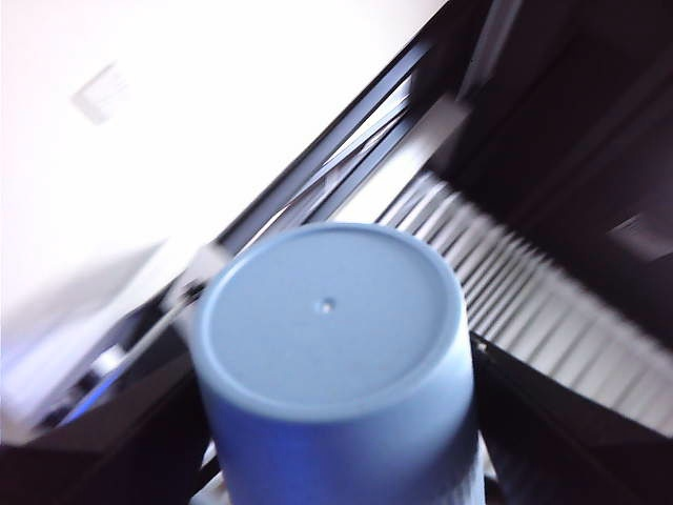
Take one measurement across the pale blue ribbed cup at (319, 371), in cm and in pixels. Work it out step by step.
Real span ≈ 5.3 cm
Edge pixels: (200, 383), (470, 357)
Span in the image = sqrt((470 - 200)^2 + (383 - 357)^2) = 271 px
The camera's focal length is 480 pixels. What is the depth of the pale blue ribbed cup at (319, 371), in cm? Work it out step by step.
Depth = focal length * real span / span in the image = 480 * 5.3 / 271 = 9.4 cm
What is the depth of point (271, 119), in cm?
134.2
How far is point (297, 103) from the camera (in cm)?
139.3
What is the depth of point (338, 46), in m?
1.364
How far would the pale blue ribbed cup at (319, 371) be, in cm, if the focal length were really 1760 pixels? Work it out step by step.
Depth = focal length * real span / span in the image = 1760 * 5.3 / 271 = 34.4 cm
